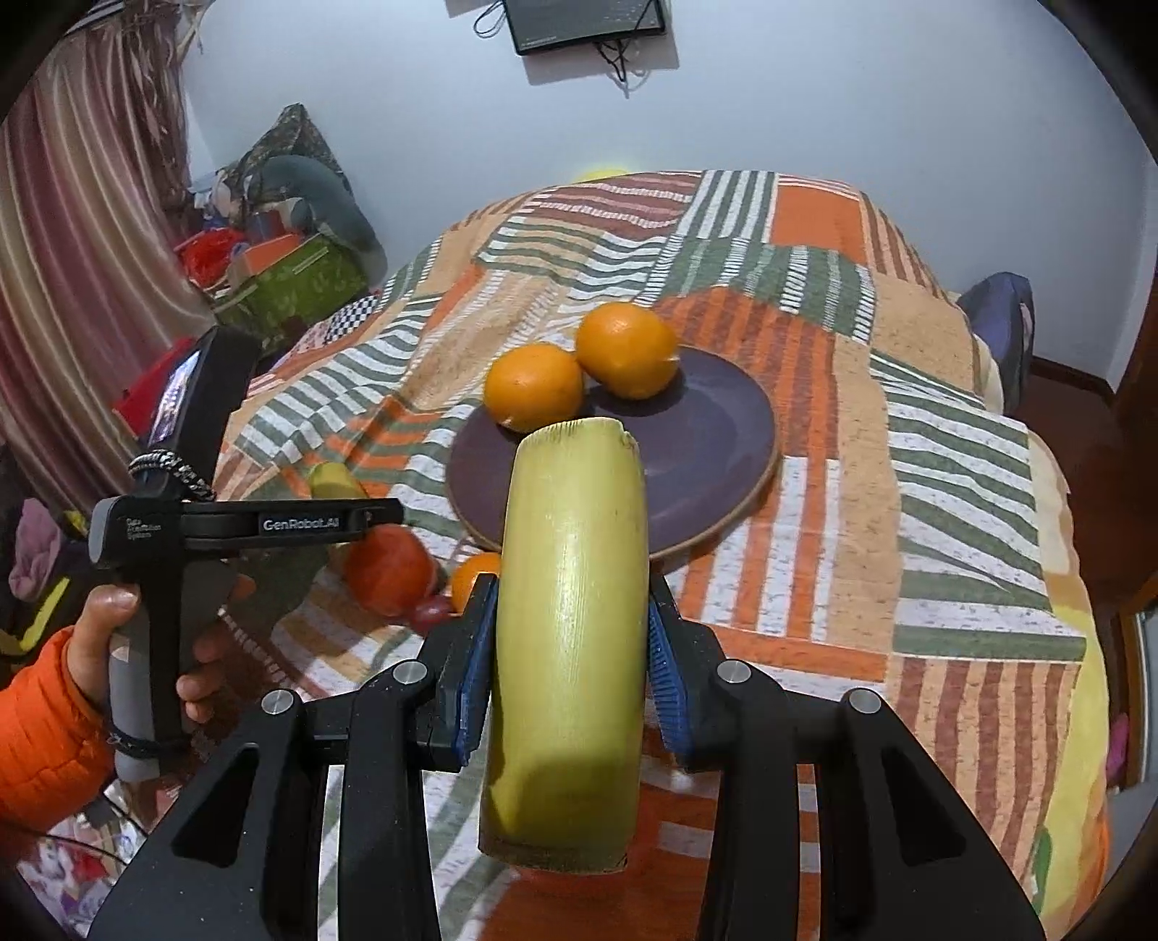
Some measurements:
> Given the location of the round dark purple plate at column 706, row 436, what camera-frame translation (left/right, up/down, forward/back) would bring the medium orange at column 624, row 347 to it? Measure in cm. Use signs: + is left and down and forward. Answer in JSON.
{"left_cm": -4.5, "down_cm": 5.1, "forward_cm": -0.5}
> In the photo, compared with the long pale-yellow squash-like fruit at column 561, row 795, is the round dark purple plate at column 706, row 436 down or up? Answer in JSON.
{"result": "up"}
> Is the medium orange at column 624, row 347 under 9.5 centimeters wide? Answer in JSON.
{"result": true}
